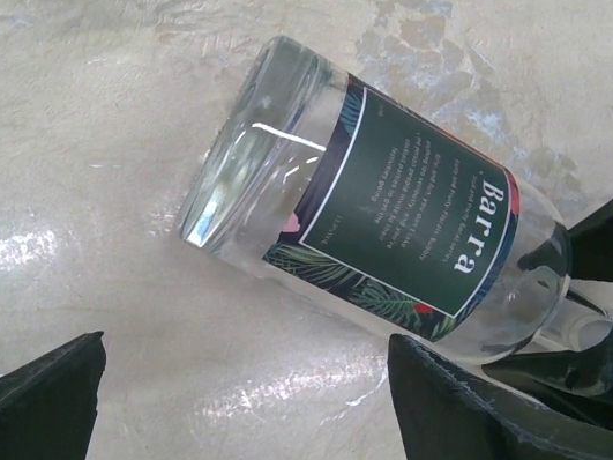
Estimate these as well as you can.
Left or right of the gripper: the bottle? Tell me briefly.
=> Should be right.
In the direction the gripper is pointing, how far off is the bottle? [mm] Tell me briefly.
=> The bottle: 41 mm.
